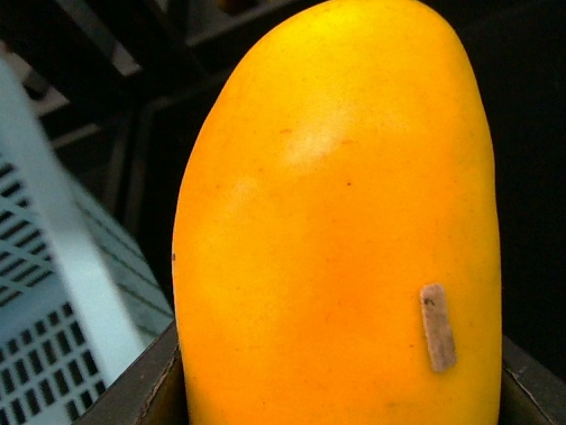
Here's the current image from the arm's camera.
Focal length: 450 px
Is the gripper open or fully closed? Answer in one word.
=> Open
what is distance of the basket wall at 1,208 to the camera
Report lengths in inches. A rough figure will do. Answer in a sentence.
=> The camera is separated from the basket wall at 1,208 by 12in.
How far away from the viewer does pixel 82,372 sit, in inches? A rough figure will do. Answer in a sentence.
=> From the look of it, pixel 82,372 is 14in from the camera.
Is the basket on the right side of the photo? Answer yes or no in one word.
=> No
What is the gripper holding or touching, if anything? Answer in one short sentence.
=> It appears to be holding a smooth, rounded yellow-orange object that looks like a mango.
